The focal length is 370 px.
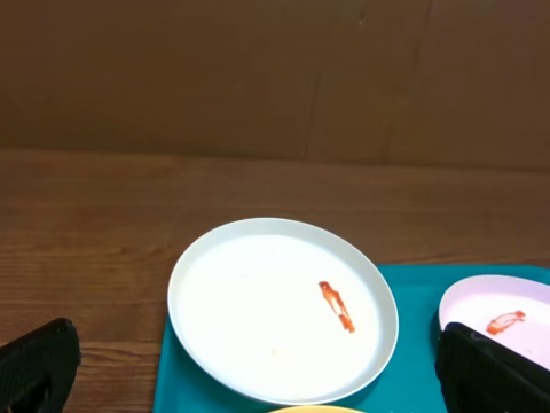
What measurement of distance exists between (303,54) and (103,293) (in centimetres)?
41.5

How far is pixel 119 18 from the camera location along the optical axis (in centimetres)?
48.5

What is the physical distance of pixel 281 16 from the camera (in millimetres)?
509

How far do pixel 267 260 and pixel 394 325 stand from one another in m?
0.126

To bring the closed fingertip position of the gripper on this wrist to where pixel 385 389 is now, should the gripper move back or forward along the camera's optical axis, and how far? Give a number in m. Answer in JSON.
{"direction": "forward", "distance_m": 0.179}

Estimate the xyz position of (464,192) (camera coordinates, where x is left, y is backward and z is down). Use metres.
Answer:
(-0.295, -0.591, -0.022)

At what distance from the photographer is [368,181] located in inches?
23.05

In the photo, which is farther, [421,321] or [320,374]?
[421,321]

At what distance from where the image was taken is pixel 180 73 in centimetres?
53.4

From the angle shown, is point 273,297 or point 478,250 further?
point 478,250

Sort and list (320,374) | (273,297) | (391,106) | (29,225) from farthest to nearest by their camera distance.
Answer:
(391,106), (29,225), (273,297), (320,374)

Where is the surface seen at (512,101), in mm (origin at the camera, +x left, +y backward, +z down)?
(-393, -629, -174)

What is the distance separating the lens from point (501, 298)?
0.362 metres

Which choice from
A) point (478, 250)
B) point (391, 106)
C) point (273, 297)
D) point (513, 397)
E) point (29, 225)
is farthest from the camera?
point (391, 106)

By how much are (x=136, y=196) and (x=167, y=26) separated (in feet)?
0.771

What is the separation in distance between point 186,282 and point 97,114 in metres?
0.373

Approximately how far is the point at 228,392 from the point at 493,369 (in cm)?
21.9

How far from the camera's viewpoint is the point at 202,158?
1.940 ft

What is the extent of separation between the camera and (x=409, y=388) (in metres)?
0.277

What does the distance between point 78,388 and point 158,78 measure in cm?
42.4

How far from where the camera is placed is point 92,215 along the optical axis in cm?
42.5

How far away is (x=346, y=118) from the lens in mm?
603

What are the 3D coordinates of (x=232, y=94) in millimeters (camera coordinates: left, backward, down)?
(65, -558, -168)

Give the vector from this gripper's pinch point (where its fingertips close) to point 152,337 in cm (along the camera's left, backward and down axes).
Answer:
(9.1, -19.4, 7.0)

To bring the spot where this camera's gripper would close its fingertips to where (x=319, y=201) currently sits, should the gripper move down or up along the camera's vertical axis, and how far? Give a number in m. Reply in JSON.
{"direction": "up", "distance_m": 0.041}

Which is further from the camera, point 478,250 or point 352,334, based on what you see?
point 478,250

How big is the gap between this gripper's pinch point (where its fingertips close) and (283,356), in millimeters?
203
